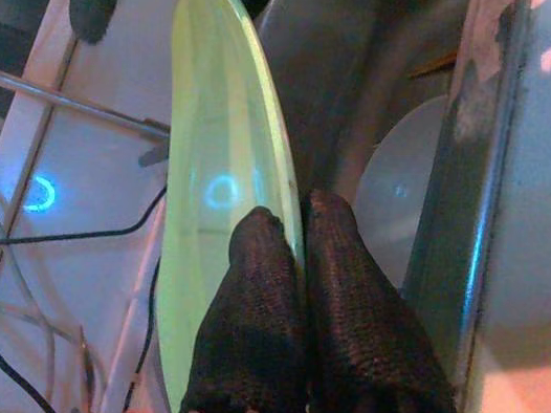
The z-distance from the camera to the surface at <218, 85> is 7.5 inches.
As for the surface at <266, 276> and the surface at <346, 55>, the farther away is the surface at <346, 55>.
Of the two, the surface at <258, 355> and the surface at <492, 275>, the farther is the surface at <492, 275>.
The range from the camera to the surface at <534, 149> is 4.9 inches.
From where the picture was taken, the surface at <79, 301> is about 20.8 inches away.
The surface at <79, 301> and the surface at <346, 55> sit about 18.0 inches from each other.
